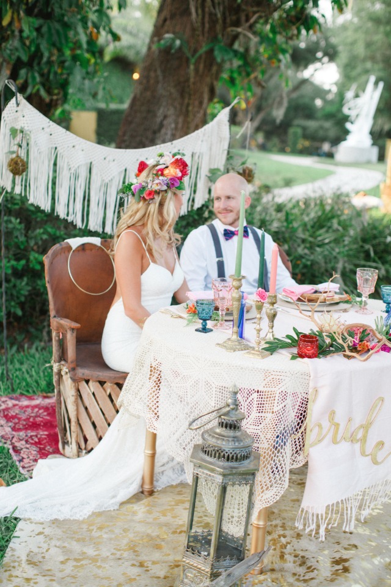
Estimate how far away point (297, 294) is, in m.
3.01
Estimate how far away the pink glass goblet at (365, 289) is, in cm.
286.9
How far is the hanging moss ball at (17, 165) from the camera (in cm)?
401.2
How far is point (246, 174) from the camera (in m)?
4.88
